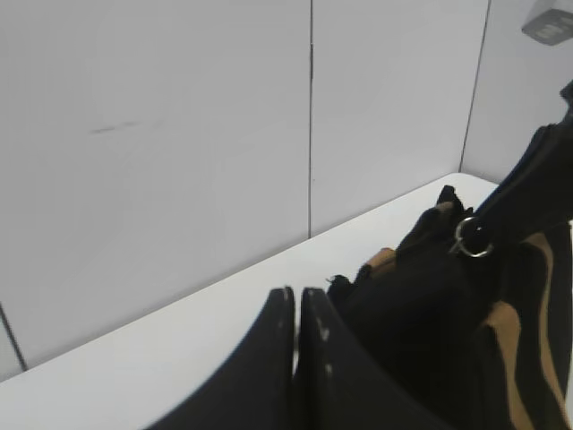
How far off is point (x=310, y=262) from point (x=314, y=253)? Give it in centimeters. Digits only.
2.2
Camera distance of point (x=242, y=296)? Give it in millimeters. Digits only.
543
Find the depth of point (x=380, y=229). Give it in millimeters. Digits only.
668
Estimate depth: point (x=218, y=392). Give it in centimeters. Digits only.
7.1
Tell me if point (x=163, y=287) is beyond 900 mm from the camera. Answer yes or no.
no
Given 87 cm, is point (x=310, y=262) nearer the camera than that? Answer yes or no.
yes
